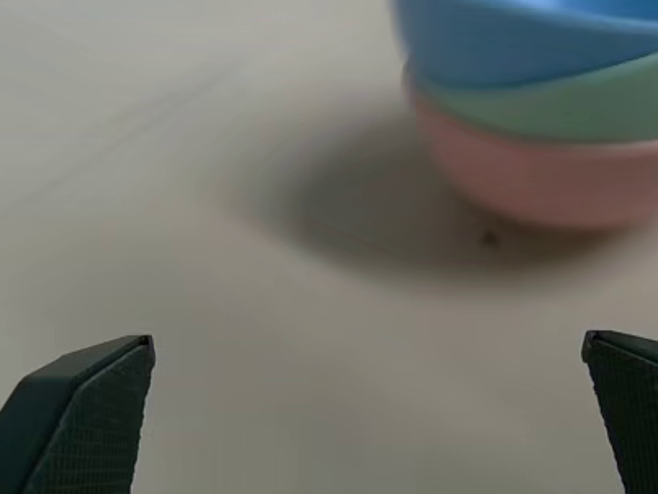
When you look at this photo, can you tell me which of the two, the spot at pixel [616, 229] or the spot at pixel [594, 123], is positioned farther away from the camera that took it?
the spot at pixel [616, 229]
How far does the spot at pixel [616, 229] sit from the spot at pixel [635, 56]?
approx. 76 millimeters
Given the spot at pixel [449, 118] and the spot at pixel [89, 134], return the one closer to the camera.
the spot at pixel [449, 118]
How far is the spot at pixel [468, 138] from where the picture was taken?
approx. 237 millimeters
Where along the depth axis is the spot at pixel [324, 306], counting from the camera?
approx. 242 millimeters
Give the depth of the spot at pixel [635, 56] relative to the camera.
approx. 192 millimeters
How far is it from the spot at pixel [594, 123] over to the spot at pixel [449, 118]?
approx. 53 millimeters
